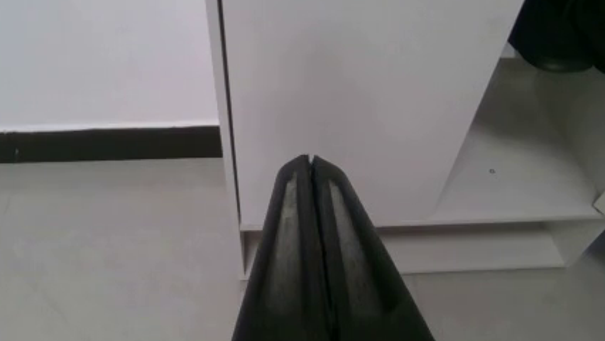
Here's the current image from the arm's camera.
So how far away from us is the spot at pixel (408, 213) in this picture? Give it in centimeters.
It's roughly 48.1 centimeters from the lens.
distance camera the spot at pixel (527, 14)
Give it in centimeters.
The depth is 41.7 centimeters.
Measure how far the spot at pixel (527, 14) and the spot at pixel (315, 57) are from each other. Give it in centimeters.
I'd say 21.1 centimeters.
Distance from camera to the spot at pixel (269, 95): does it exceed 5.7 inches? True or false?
True
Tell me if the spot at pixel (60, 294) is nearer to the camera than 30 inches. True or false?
True
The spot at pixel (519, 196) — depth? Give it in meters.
It's 0.521 meters away.
